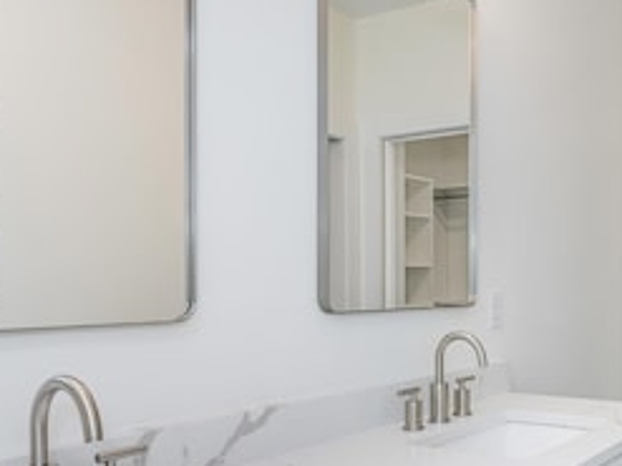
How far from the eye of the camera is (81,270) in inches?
51.5

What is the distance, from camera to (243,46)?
1.55 meters

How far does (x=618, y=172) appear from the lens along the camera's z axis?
3026mm

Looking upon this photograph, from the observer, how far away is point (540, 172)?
249cm

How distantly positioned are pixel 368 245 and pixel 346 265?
3.9 inches

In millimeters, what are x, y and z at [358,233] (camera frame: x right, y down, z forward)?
(125, 2, 1793)

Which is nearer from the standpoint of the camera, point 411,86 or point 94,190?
point 94,190

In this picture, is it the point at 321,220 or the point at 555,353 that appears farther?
the point at 555,353

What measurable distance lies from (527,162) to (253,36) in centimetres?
120

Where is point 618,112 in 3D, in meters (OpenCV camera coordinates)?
(1.34, -0.53, 3.05)

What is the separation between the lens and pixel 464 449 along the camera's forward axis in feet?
5.40

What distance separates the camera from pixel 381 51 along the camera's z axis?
189 cm

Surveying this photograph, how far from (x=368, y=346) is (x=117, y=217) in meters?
0.71

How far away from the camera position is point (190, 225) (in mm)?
1437

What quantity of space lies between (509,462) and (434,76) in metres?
1.12

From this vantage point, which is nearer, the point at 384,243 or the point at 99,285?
the point at 99,285

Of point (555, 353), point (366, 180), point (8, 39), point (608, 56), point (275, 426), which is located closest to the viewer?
point (8, 39)

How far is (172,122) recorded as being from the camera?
56.2 inches

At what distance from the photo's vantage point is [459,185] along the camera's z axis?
2.12m

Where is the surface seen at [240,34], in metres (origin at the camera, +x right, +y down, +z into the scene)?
(-0.12, -0.39, 1.55)

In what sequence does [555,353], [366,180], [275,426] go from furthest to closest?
[555,353] → [366,180] → [275,426]

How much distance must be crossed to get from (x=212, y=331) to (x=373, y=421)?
1.65ft

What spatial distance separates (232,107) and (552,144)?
1452 mm
